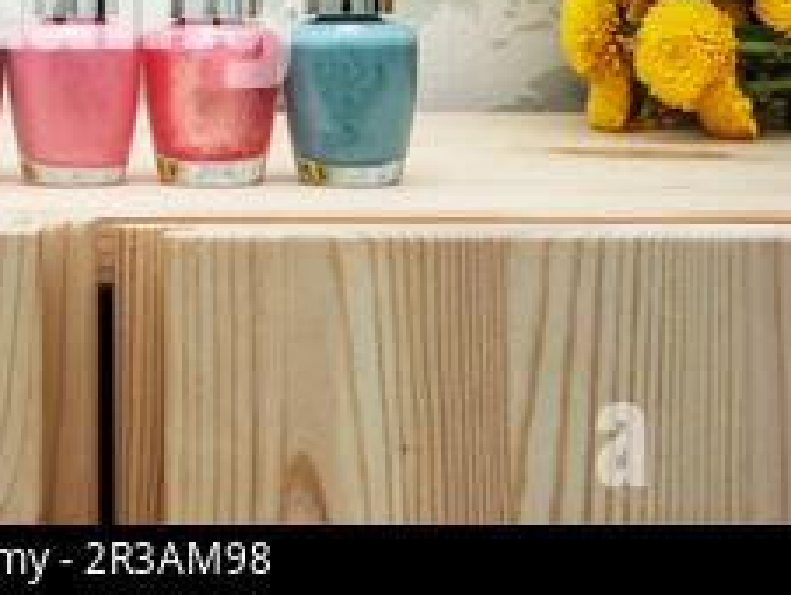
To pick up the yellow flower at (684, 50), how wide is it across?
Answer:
around 28 mm
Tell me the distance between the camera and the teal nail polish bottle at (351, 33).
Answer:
around 621 mm
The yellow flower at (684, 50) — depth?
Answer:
around 702 mm
